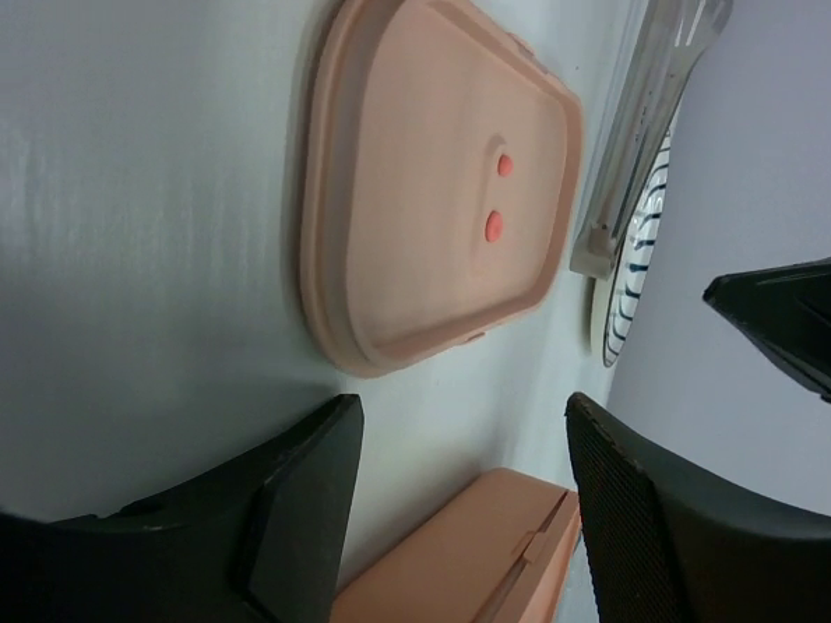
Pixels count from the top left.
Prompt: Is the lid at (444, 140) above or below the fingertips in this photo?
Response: above

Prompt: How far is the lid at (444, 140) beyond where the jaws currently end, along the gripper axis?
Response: 64 millimeters

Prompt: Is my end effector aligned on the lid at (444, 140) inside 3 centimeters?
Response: no

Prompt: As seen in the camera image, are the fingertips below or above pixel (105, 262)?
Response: below

